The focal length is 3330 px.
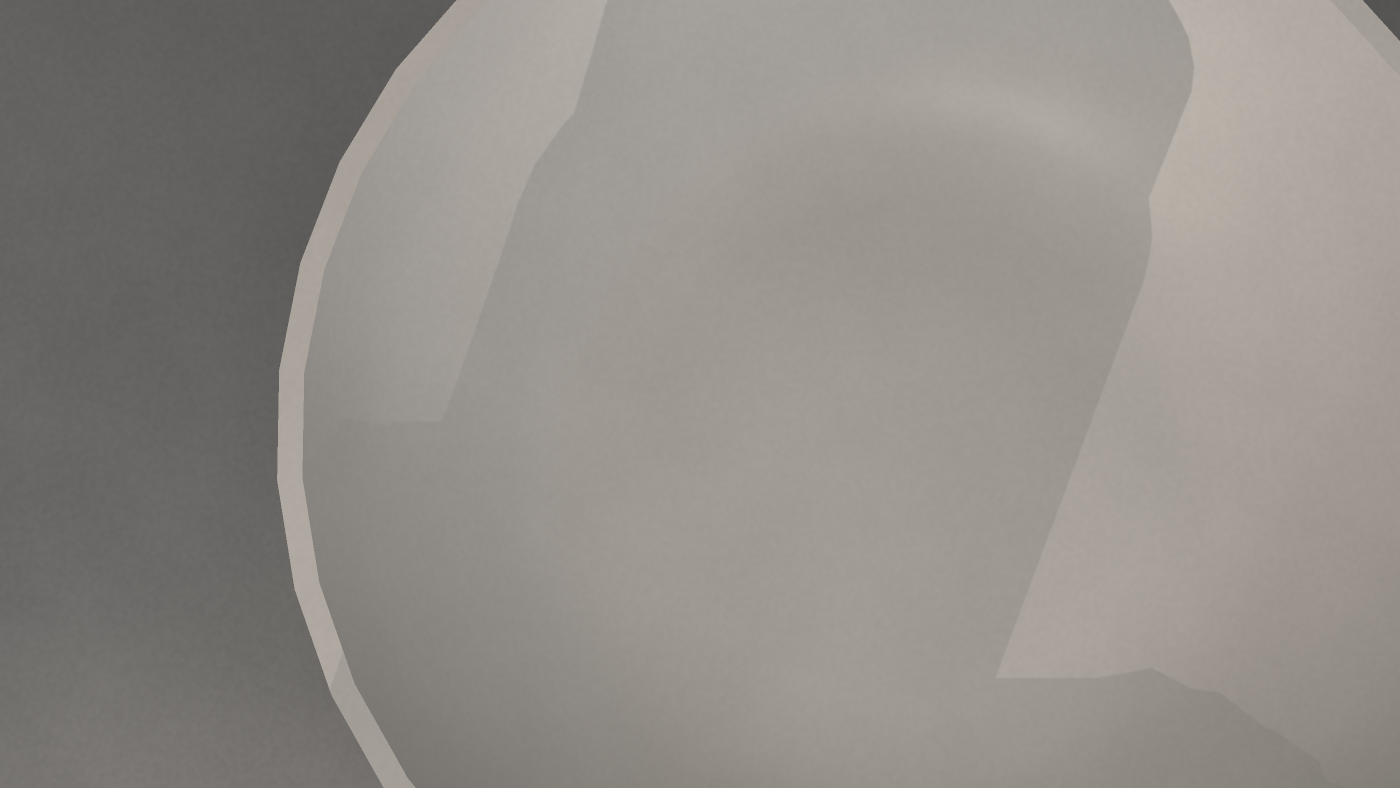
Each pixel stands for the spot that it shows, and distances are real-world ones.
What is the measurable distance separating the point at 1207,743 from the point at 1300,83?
0.270 ft

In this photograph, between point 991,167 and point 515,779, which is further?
point 991,167

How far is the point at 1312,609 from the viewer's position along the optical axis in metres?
0.410

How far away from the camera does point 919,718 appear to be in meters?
0.414

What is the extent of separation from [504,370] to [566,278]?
0.014 metres

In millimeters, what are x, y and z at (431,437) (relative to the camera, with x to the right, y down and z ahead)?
(-33, 5, 410)

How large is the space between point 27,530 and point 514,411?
0.064 m

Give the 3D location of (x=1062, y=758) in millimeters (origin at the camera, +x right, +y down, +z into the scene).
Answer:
(45, 45, 413)

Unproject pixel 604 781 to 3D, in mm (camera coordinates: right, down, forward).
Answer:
(-12, 47, 406)

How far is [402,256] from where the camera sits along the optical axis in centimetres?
40.7

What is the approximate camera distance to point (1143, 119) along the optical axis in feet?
1.384

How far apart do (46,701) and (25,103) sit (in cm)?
7.8

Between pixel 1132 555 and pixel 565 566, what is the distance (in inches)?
2.80

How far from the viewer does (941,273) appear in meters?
0.424

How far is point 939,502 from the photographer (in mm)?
419

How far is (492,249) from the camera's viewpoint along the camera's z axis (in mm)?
416

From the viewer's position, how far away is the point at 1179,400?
16.58 inches

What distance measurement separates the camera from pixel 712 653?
1.364 ft
